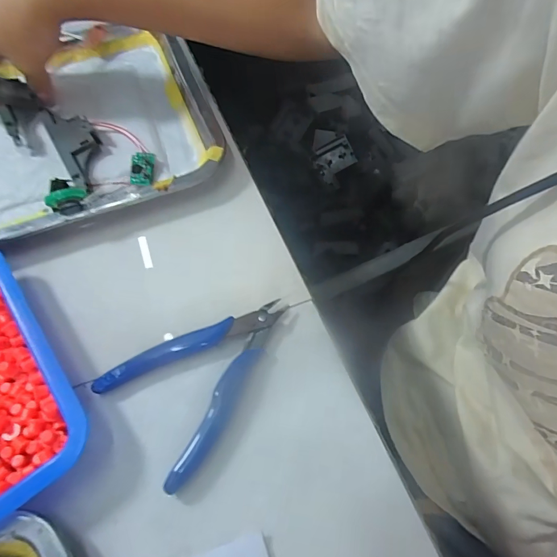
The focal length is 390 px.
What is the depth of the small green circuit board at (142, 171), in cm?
32.3
